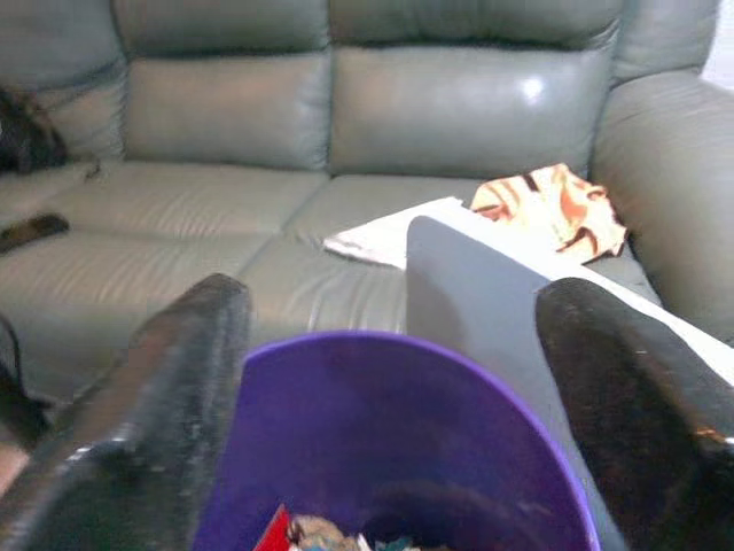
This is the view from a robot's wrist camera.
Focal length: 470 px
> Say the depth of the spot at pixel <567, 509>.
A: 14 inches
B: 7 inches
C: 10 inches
C: 10 inches
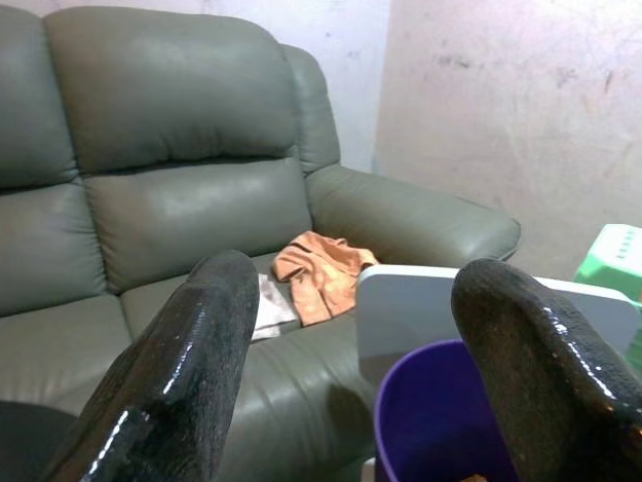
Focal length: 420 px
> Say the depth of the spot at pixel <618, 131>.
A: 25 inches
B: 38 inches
B: 38 inches
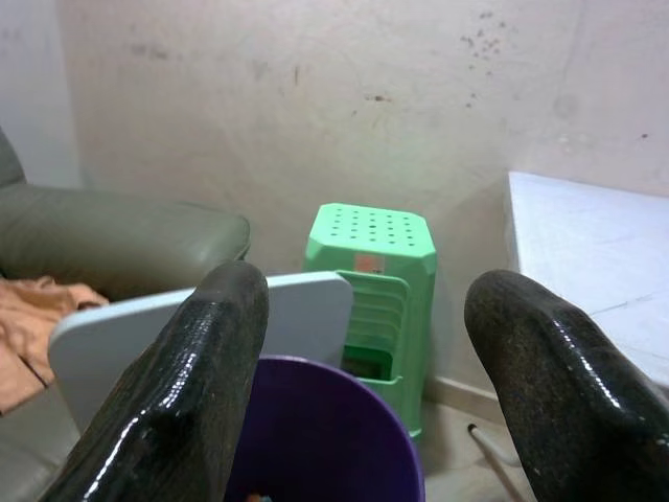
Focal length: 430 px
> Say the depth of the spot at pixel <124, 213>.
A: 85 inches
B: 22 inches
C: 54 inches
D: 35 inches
D: 35 inches
